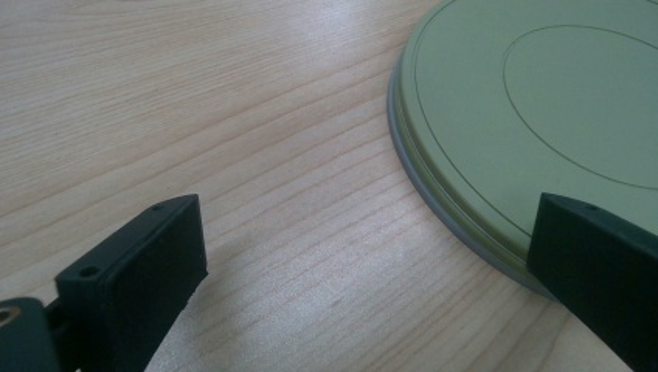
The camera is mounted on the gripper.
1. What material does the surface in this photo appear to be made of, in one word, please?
Wood
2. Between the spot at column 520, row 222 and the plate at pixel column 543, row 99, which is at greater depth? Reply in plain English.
The plate at pixel column 543, row 99 is more distant.
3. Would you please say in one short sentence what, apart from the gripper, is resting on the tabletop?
A round green disc-like object is resting on the tabletop.
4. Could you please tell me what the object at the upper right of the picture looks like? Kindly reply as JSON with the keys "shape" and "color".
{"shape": "round, flat disc", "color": "green"}
